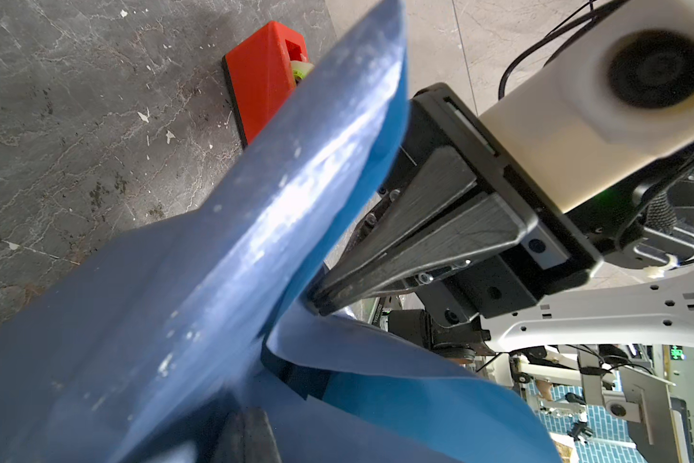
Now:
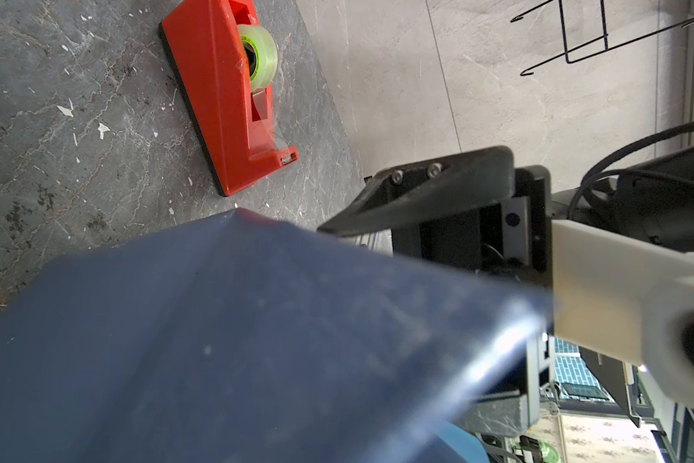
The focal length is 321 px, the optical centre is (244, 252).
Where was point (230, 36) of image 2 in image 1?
[284, 70]
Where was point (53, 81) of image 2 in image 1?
[137, 92]
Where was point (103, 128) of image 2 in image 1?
[170, 135]
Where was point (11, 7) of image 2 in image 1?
[113, 33]
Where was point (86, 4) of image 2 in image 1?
[168, 35]
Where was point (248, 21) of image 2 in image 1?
[299, 58]
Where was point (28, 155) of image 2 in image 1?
[112, 147]
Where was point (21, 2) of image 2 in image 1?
[121, 29]
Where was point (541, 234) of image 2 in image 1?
moved
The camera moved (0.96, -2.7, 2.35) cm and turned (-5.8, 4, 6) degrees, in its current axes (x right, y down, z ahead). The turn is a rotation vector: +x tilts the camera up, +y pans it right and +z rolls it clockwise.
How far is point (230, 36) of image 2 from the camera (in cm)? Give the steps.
In image 1: (284, 70)
Lens distortion: small, but non-square pixels can throw off triangulation
Depth ≈ 25.1 cm
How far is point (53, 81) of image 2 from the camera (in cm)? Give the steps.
In image 1: (137, 92)
Lens distortion: small, but non-square pixels can throw off triangulation
Depth ≈ 20.2 cm
